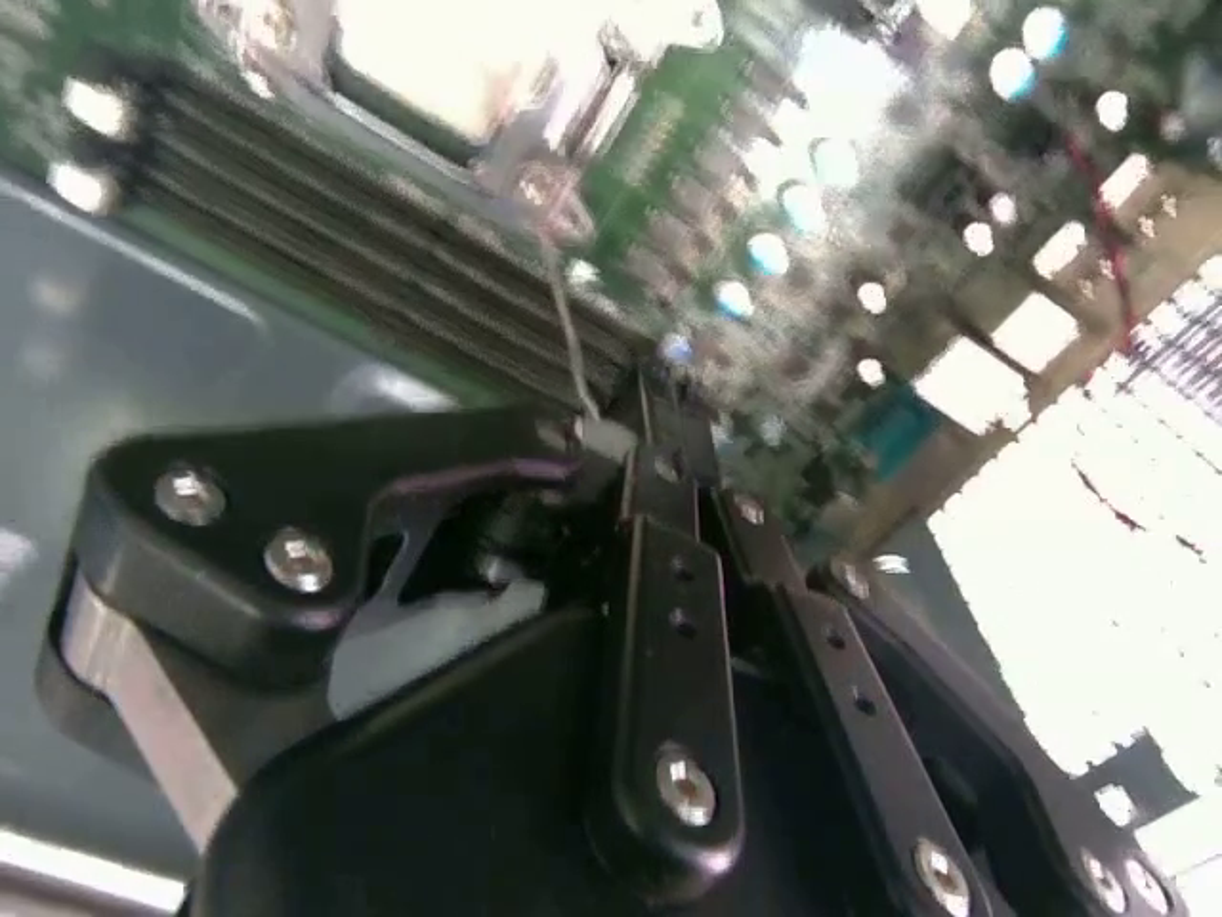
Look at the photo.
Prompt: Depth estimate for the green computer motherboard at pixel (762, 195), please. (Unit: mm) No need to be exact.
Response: 190 mm.

